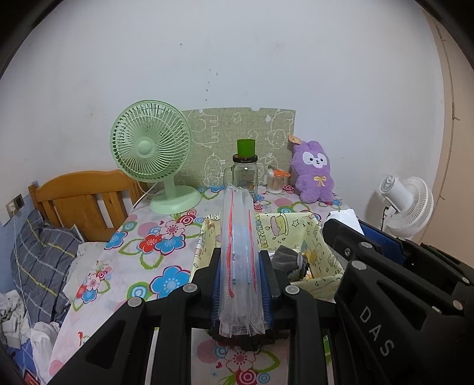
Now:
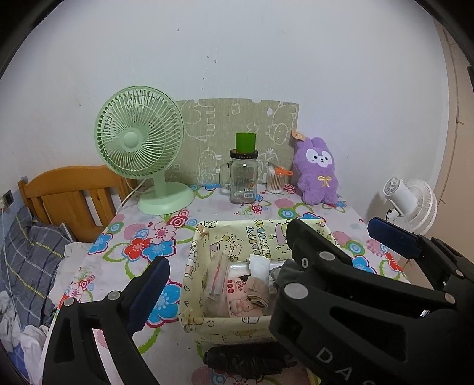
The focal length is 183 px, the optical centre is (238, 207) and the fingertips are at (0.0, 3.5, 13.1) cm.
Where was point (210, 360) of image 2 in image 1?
[214, 331]
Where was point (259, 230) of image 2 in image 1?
[257, 223]
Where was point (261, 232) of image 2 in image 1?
[259, 224]
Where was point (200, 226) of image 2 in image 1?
[207, 219]
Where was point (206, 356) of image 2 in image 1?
[212, 328]
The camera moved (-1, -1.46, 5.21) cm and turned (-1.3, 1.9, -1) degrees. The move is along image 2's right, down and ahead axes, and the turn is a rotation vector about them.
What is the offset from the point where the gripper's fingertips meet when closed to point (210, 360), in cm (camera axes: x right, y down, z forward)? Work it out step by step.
Match in image 1: (214, 331)
Lens distortion: too large to triangulate
Estimated depth ≈ 14.6 cm
Right of the camera ≈ -3.1 cm
Down from the camera ≈ 16.9 cm
From the fingertips = (right, down, depth) - fingertips = (-3.1, 16.9, 14.6) - (0.0, 3.5, 13.1) = (-3.1, 13.4, 1.5) cm
Between the fingers? no
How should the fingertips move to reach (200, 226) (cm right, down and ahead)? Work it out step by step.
Match in image 1: (207, 219)
Lens distortion: small
Corrected for the turn = (207, 219) rotated by (1.3, -1.9, 1) degrees = (201, 214)
Disparity in y = 214 - 226 = -12 px
Pixels from centre = 214 - 207 = 7 px
Depth = (focal length × move down - pixels from centre × move ahead) / disparity = (183 × (-1.46) - 7 × 5.21) / (-12) = (-267.18 - 36.47) / (-12) = -303.65 / (-12) = 25.3 cm
Right of the camera ≈ -5.4 cm
Down from the camera ≈ 2.7 cm
From the fingertips = (right, down, depth) - fingertips = (-5.4, 2.7, 25.3) - (0.0, 3.5, 13.1) = (-5.4, -0.8, 12.2) cm
Between the fingers? no
